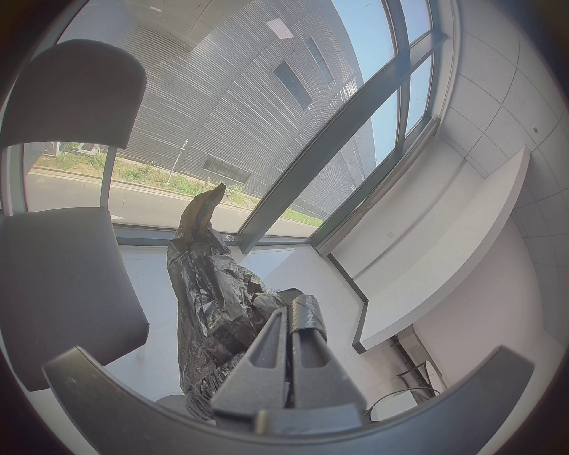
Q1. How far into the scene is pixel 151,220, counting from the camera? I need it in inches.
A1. 27.3 in.

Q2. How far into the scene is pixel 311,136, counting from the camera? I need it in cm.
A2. The depth is 93.5 cm.

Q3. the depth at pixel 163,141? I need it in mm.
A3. Roughly 470 mm.

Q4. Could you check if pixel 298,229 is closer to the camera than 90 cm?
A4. no

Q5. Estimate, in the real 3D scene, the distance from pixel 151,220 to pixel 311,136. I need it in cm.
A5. Estimated: 112.4 cm.

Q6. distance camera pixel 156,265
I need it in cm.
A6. 65.3 cm, roughly.

